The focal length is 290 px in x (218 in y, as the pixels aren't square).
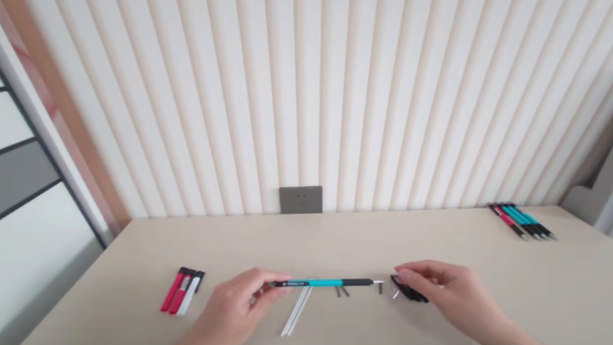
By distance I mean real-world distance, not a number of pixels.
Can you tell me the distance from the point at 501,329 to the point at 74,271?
0.616 meters

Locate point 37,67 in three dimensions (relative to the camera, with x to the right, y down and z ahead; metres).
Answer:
(-0.390, -0.201, 0.410)

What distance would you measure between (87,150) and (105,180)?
0.087 meters

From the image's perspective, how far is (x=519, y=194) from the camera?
26.12 inches

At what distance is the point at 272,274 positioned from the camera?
1.206 feet

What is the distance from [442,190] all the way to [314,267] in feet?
1.131

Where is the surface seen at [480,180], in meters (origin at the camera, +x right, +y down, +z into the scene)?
(0.374, 0.021, 0.628)

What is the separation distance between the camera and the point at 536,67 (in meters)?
0.463

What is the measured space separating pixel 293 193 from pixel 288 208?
5.2 cm

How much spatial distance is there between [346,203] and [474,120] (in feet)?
1.091

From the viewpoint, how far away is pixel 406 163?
59.0 cm

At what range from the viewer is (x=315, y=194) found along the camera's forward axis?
0.607 metres

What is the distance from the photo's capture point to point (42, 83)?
42.7 cm

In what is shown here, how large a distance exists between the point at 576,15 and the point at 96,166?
2.815ft

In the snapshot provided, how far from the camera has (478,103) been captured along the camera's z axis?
504mm

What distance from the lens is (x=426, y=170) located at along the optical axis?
1.972ft

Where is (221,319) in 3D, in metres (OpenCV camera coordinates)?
(-0.090, 0.206, 0.336)

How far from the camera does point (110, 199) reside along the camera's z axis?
59.9 cm
